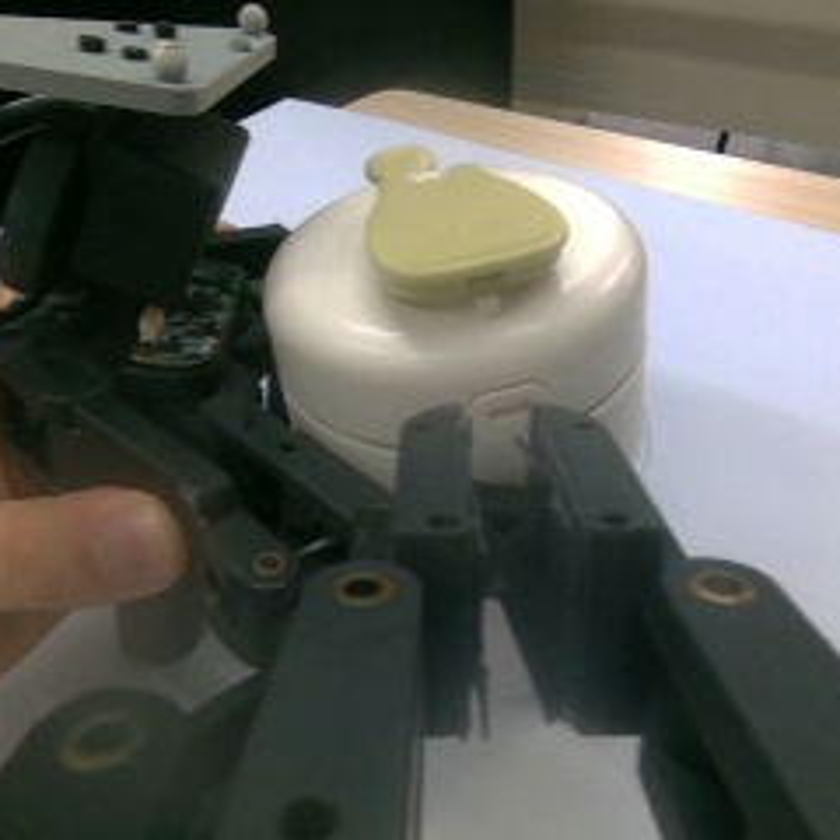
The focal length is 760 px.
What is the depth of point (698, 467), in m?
0.252
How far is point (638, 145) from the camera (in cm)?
49.6
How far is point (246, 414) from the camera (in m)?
0.146
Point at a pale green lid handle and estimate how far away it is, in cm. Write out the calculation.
Location: (460, 229)
Endpoints: (369, 224), (565, 224)
Size in pixels = 565 - 369 = 196 px
Physical size ~ 3.6 cm
Depth = focal length * physical size / size in pixels = 760 * 3.6 / 196 = 14.0 cm
